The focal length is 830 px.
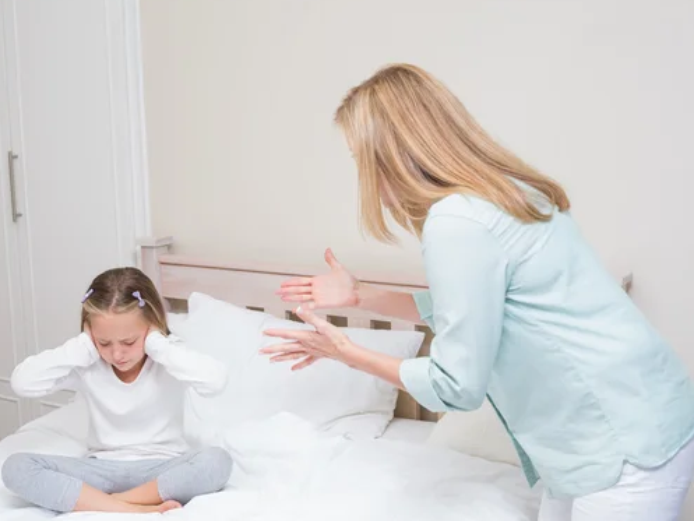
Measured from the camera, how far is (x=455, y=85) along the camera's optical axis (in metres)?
2.16

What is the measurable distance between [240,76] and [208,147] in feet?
0.79

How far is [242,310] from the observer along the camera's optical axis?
92.4 inches

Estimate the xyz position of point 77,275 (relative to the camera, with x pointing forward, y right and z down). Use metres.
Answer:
(2.73, -0.90, 0.05)

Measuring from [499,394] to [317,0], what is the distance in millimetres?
1336

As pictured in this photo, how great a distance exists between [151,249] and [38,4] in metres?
0.88

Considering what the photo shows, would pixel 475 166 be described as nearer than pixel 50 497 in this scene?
Yes

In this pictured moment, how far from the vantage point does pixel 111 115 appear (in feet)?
8.50

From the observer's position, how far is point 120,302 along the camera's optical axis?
1921 millimetres

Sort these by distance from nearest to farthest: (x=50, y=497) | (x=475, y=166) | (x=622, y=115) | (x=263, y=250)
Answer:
(x=475, y=166) < (x=50, y=497) < (x=622, y=115) < (x=263, y=250)

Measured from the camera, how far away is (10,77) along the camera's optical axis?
8.98 ft

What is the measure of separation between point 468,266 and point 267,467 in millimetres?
816

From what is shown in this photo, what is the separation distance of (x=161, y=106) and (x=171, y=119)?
0.05 m

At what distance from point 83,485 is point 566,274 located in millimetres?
1086

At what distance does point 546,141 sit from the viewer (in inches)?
82.5

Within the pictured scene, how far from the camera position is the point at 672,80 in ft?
6.39

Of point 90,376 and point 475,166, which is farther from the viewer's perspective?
point 90,376

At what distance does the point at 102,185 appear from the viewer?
264cm

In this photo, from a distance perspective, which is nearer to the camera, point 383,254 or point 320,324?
point 320,324

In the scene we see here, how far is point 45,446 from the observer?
2.05 m

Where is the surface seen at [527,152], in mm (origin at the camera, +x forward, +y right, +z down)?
(2115, 454, -272)

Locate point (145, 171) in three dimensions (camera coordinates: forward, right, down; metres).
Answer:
(2.62, -0.64, -0.28)

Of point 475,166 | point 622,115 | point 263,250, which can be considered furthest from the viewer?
point 263,250
